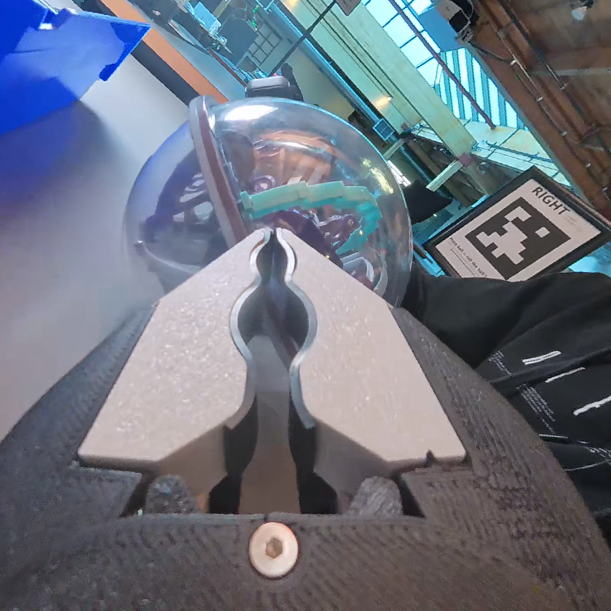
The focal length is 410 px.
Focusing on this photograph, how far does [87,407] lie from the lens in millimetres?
71

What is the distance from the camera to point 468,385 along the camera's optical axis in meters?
0.081

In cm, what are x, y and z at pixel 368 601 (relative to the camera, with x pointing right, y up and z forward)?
(0.7, -3.3, 5.0)

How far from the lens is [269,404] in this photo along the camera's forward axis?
0.898 feet

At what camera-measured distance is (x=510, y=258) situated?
0.945 m

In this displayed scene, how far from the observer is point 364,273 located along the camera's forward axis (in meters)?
0.171

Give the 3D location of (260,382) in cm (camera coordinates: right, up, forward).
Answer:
(-2.1, -3.3, 18.3)

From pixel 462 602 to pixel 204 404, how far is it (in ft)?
0.149

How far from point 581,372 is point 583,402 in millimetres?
33

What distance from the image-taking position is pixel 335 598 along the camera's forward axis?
0.163 feet

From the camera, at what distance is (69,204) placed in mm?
250

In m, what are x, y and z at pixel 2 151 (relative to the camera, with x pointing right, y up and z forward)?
(-0.190, 0.096, 0.233)

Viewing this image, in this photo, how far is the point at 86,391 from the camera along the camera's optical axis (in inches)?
2.91

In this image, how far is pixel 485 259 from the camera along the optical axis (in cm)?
97.1
